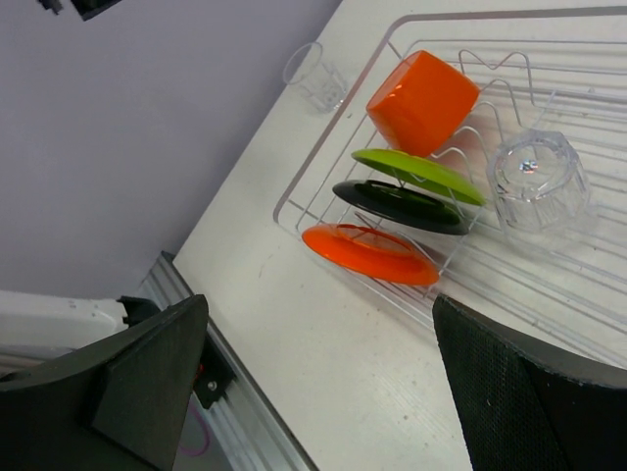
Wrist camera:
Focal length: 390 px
Depth estimate for the surface at (x=438, y=223), please. Answer in inches. Use a full sentence. From where the picture was taken, the surface at (x=438, y=223) is about 14.1 inches away.
Depth estimate for the surface at (x=399, y=381), please. Answer in inches. Use a full sentence. The depth at the surface at (x=399, y=381) is 16.5 inches.
Need the closer of the surface at (x=480, y=95) and the surface at (x=60, y=409) to the camera. Use a full sentence. Checking the surface at (x=480, y=95) against the surface at (x=60, y=409), the one with less depth is the surface at (x=60, y=409).
